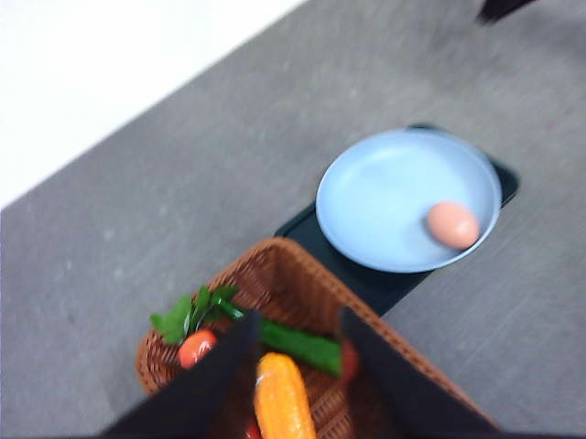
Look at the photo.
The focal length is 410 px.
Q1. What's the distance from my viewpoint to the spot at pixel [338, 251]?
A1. 49.2cm

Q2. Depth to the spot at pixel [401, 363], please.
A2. 9.1cm

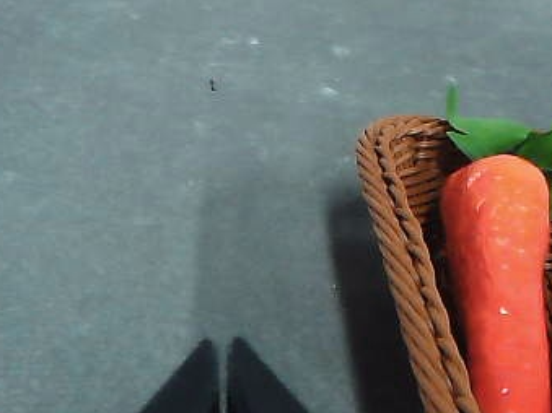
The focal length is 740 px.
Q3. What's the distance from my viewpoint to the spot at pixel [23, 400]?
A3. 25.4cm

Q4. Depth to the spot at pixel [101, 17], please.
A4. 54.0cm

